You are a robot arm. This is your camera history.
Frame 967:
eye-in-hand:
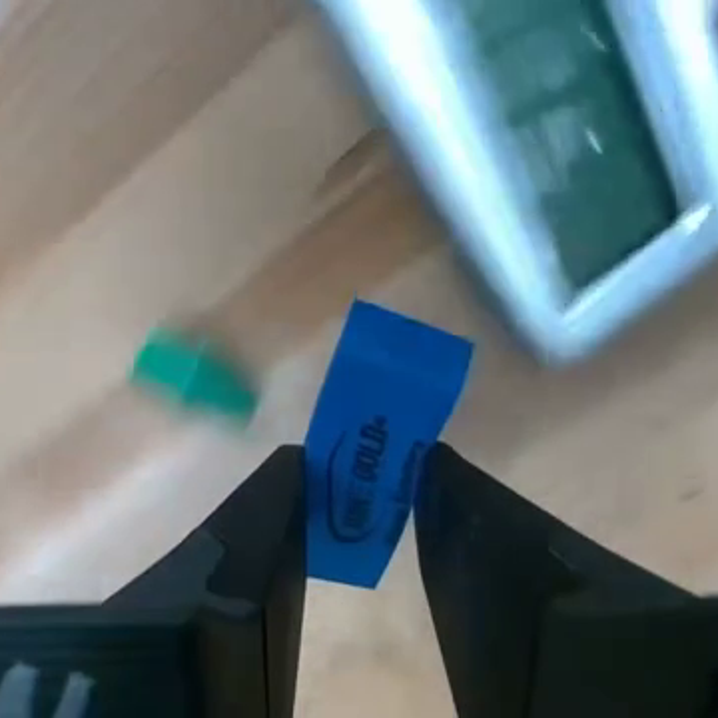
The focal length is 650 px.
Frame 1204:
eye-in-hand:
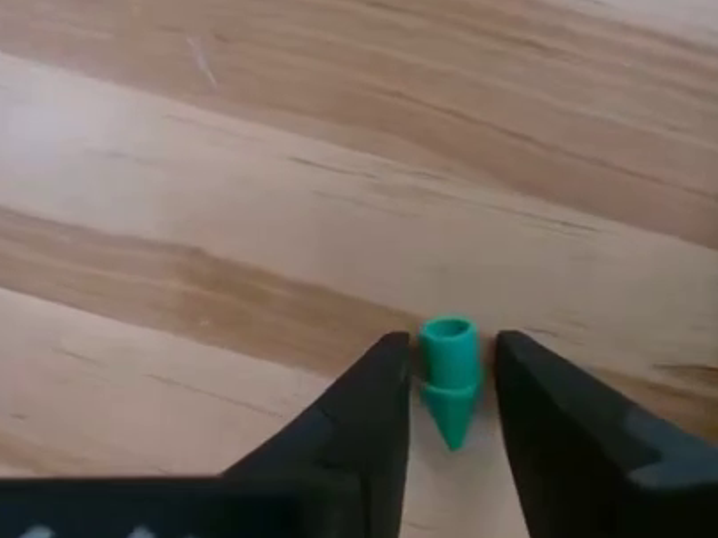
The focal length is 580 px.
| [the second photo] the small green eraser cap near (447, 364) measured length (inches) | 1 |
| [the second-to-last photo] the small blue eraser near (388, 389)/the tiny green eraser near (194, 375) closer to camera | small blue eraser |
